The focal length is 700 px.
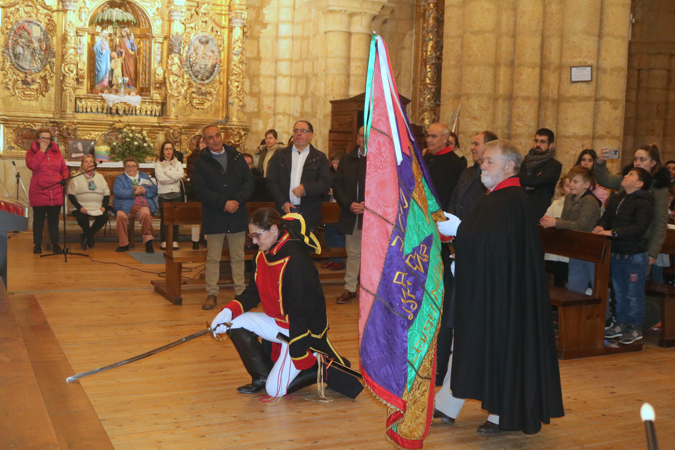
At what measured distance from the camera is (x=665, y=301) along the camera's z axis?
5.94 meters

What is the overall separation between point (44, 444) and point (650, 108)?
45.1ft

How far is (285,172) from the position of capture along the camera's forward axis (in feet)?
22.2

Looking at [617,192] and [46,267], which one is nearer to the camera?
[617,192]

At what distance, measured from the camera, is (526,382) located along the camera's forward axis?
357 centimetres

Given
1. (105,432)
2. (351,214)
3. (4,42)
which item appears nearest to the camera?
(105,432)

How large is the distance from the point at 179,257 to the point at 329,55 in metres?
7.02

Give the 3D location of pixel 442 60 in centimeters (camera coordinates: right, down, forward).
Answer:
(149, -232, 994)

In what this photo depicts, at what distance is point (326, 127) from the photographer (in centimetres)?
1296

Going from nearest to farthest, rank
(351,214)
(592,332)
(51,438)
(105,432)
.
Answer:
1. (51,438)
2. (105,432)
3. (592,332)
4. (351,214)

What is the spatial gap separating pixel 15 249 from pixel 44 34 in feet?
16.1

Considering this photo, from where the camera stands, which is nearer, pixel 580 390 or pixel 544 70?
pixel 580 390

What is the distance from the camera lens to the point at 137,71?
13227 millimetres

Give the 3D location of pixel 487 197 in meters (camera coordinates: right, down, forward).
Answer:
(0.80, -0.15, 3.75)

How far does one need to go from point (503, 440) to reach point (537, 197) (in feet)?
8.77

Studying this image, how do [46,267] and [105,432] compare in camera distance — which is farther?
[46,267]

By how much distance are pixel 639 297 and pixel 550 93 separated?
3767mm

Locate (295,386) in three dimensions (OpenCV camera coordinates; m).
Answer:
(-0.26, 0.99, 4.30)

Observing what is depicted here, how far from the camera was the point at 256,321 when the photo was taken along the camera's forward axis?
14.0 feet

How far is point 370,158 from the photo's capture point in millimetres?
3304

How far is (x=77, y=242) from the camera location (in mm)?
10413

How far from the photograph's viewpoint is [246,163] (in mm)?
6618

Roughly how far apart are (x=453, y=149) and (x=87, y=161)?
19.5ft
